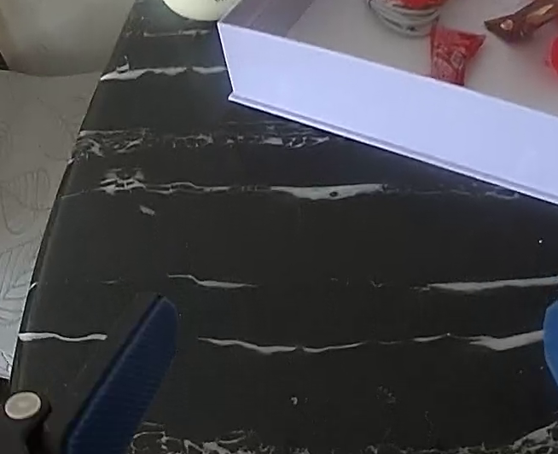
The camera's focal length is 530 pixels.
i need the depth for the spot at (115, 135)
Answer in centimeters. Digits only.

31.5

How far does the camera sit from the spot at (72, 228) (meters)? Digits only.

0.284

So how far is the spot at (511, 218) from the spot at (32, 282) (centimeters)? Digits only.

26.0

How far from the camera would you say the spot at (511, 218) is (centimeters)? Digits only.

24.9

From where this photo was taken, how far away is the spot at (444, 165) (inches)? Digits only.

10.6

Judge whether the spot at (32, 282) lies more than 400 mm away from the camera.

no

